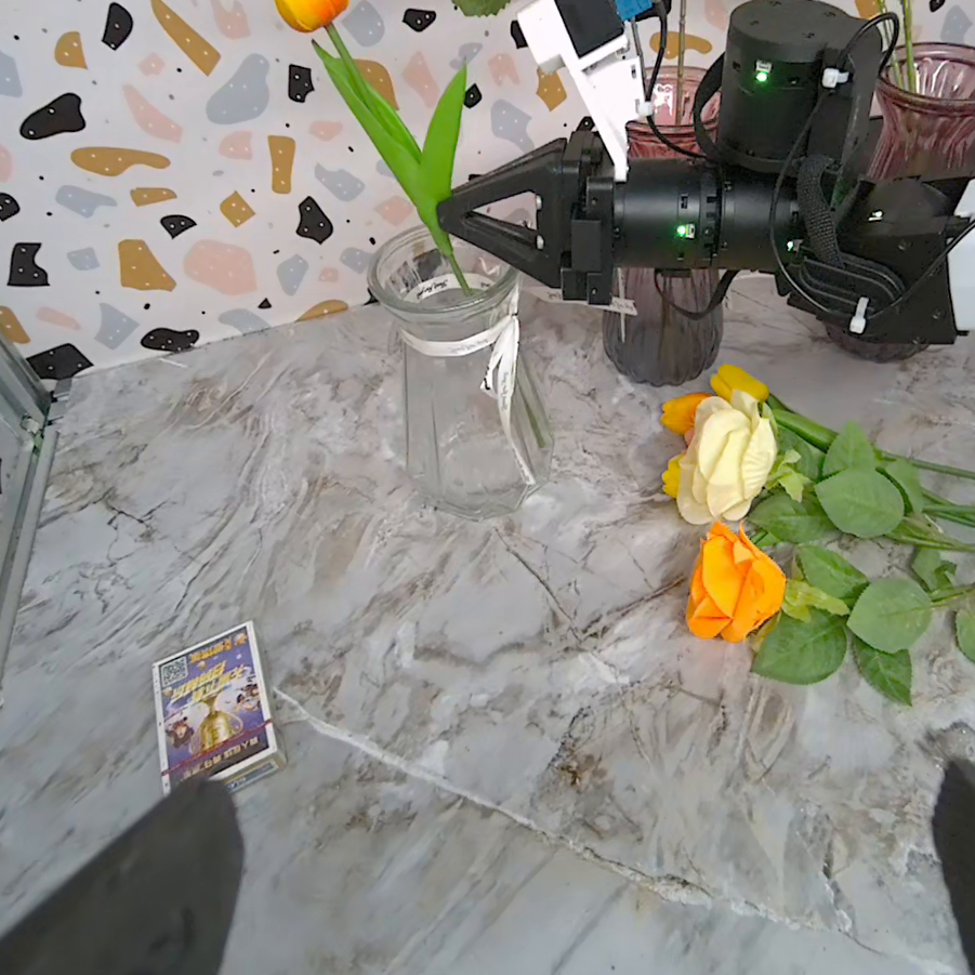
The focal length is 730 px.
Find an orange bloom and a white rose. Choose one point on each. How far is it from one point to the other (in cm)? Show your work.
Orange bloom: pixel (741, 583), depth ≈ 43.7 cm
White rose: pixel (726, 462), depth ≈ 46.3 cm
Offset in the image plane ≈ 6.6 cm
Depth offset = 46.3 - 43.7 = 2.6 cm
Straight-line distance = sqrt(offset in the image plane^2 + depth offset^2) = sqrt(6.6^2 + 2.6^2) = 7.1 cm
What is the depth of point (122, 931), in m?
0.072
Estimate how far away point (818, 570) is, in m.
0.459
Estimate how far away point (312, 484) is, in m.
0.553
